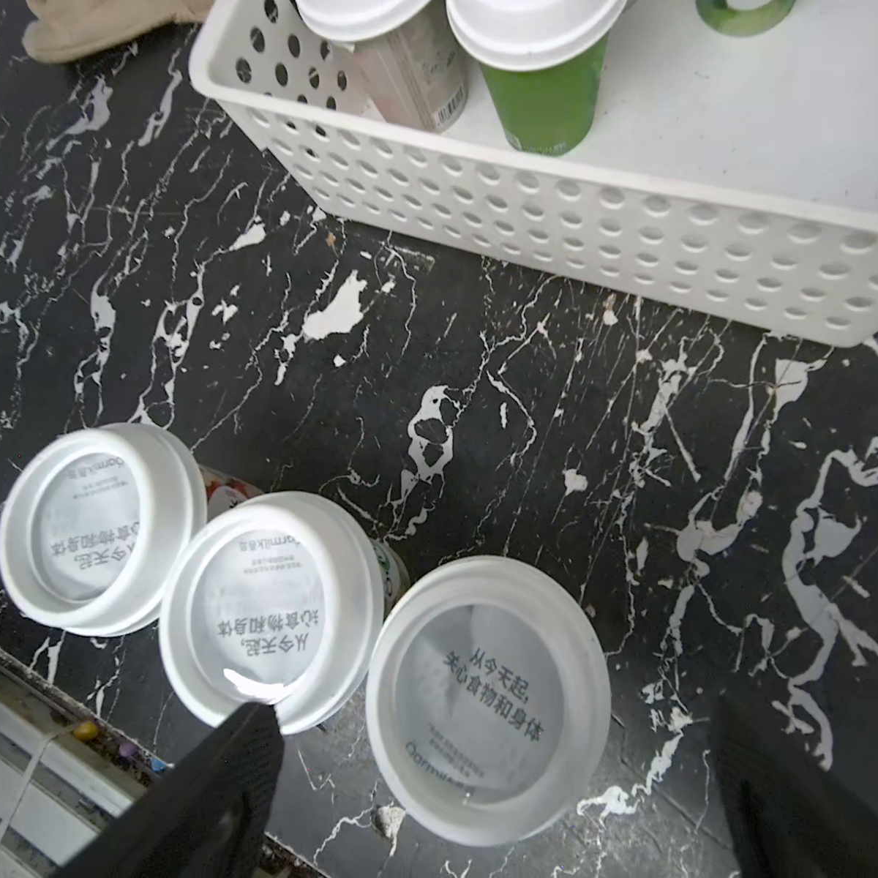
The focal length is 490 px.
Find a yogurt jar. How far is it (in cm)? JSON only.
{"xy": [490, 678], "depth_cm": 14.7}
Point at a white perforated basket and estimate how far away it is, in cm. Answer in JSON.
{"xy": [807, 175], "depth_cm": 22.2}
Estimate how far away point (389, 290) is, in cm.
25.5
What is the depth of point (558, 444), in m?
0.223
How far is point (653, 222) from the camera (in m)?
0.167
